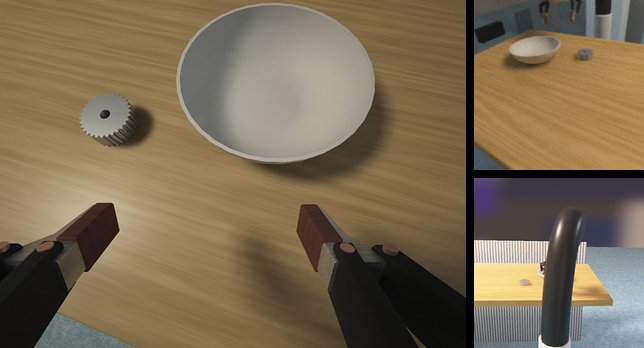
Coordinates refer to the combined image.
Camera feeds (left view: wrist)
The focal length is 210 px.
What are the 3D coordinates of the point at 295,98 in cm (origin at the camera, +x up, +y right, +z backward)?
(7.8, 6.4, -21.5)

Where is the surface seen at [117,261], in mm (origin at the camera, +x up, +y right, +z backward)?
(-75, -98, -178)

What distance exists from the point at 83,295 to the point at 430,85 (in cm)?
38.2

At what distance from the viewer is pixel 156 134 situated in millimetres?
214

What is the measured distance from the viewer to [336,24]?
0.617 ft

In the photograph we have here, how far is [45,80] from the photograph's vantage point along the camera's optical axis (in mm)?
241

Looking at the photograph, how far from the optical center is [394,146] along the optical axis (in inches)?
7.85

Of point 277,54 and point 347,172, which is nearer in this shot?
point 347,172

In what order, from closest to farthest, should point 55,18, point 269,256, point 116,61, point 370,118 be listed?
1. point 269,256
2. point 370,118
3. point 116,61
4. point 55,18

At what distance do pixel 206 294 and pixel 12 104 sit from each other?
0.957 feet

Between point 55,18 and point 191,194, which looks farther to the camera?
point 55,18

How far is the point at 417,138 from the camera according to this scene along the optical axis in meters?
0.201

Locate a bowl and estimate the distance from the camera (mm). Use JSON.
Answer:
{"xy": [275, 82], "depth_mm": 222}

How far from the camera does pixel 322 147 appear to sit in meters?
0.165

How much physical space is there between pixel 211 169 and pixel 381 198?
0.155 meters

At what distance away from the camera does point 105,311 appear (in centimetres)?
16.7

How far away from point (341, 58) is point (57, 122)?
0.295 meters

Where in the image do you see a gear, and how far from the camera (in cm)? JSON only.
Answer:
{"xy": [113, 125], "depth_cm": 19.6}

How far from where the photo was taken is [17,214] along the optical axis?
194mm
